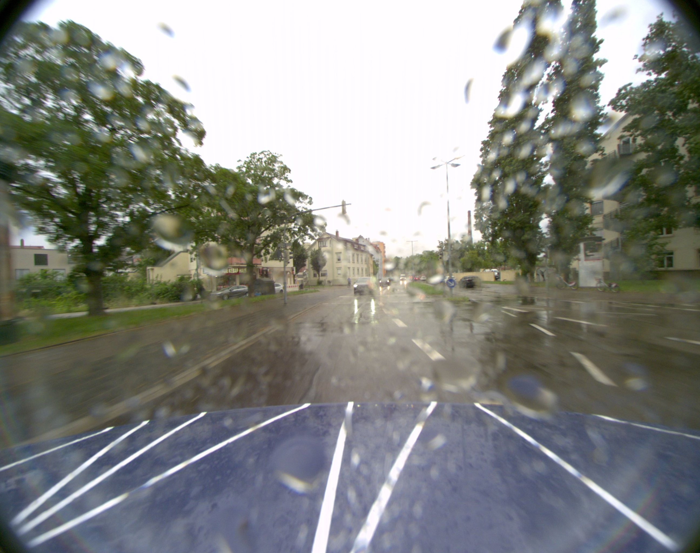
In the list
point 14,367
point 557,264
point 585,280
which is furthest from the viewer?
point 557,264

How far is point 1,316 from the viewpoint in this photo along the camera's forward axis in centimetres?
584

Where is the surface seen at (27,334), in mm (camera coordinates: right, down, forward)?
(-10245, 1761, 7787)

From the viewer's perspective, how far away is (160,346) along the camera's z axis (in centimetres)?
616

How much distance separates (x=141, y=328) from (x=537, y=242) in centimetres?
3170

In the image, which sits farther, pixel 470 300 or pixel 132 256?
pixel 470 300

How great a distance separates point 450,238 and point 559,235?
159 feet

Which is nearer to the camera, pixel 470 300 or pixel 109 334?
pixel 109 334

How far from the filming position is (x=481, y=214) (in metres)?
29.2

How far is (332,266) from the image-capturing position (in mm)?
58276

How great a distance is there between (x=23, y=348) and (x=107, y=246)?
6.35 meters

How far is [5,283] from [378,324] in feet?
32.4

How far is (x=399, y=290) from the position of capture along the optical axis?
1165 inches

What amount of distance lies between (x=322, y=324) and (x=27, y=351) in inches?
282

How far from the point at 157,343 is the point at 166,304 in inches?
815

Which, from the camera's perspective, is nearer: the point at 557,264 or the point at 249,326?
the point at 249,326

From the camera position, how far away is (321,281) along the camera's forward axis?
5323cm

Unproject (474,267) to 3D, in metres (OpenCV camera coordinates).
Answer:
(25.98, -2.37, 51.92)

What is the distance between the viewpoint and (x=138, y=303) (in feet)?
71.7

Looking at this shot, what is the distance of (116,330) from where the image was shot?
296 inches

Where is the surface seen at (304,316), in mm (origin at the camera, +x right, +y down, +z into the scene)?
(-2056, 1627, 10785)

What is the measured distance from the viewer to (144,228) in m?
10.8

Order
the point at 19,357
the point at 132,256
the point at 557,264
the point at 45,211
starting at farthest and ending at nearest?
the point at 557,264, the point at 132,256, the point at 45,211, the point at 19,357
